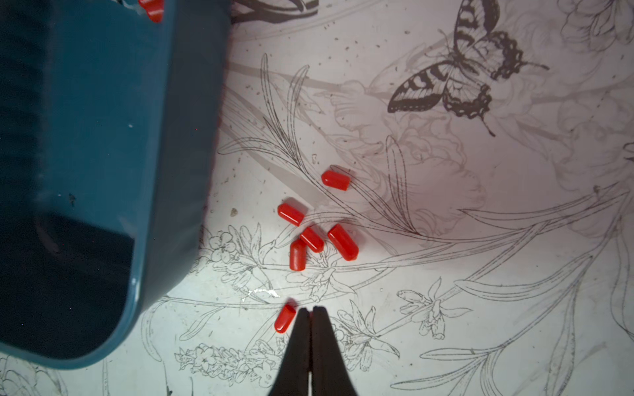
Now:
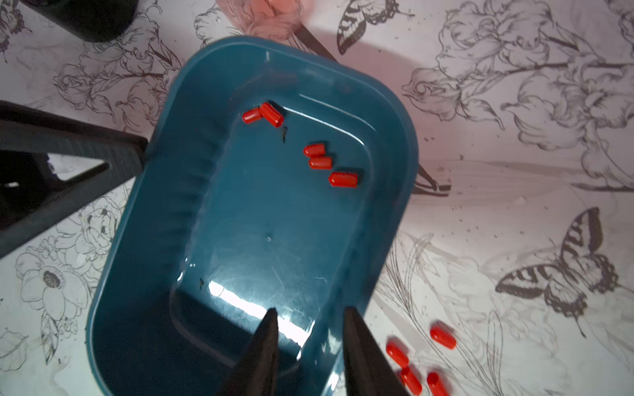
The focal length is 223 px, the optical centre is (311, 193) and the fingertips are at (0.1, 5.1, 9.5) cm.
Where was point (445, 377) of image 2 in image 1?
[350, 227]
